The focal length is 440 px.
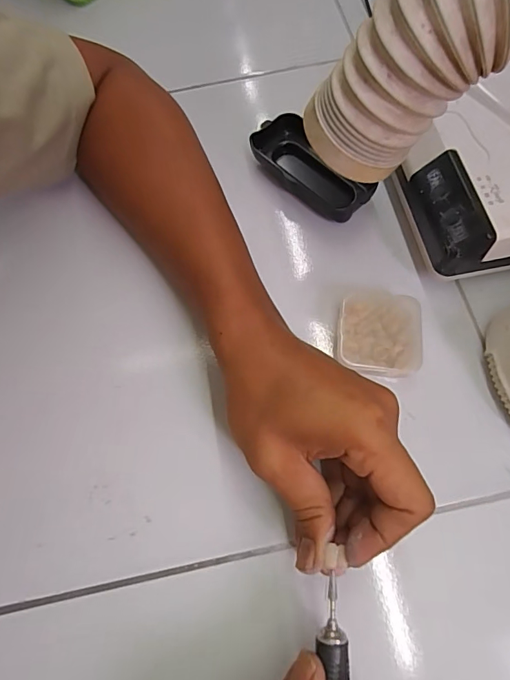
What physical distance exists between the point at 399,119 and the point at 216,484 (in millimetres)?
236

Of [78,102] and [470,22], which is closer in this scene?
[470,22]

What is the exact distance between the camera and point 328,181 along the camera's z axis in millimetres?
357

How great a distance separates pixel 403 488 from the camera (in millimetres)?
211

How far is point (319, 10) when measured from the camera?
790 millimetres

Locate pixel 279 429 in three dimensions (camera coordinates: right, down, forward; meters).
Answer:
(0.013, 0.045, 0.228)

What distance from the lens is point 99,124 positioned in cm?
30.5

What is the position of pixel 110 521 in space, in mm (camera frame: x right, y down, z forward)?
(-90, 112, 287)

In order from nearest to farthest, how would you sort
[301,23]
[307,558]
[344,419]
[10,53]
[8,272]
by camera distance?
[344,419], [307,558], [10,53], [8,272], [301,23]

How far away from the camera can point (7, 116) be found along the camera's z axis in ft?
0.865

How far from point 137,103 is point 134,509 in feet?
0.916

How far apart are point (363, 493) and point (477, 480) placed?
0.271 feet

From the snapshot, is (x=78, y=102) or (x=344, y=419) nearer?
(x=344, y=419)

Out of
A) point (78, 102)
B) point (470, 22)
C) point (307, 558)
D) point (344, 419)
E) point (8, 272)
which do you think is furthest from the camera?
point (8, 272)

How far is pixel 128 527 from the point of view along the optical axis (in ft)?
0.935

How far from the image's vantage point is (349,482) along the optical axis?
258 millimetres

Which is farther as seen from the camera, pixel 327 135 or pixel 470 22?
pixel 327 135

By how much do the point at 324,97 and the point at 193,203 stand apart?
4.31 inches

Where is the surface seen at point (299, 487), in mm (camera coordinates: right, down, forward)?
(24, 77, 238)

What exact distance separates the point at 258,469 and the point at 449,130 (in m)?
0.251

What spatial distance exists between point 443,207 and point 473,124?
6.3cm

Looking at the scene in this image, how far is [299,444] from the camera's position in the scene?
0.755ft

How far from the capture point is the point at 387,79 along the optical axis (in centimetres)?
18.8
